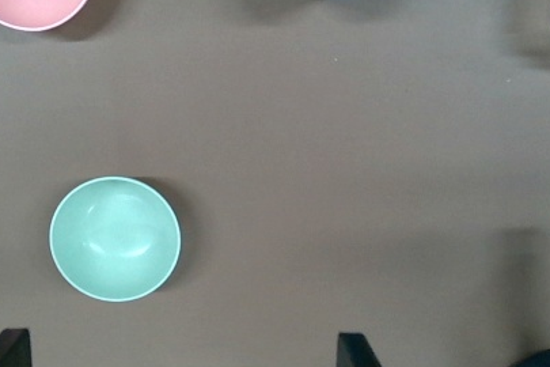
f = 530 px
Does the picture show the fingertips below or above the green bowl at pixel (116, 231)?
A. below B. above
A.
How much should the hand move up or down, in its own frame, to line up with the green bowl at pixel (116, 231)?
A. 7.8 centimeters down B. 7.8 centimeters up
A.
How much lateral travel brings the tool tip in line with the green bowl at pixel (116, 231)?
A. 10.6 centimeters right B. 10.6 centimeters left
B.
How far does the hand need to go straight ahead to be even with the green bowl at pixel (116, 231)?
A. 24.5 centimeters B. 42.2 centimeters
B.
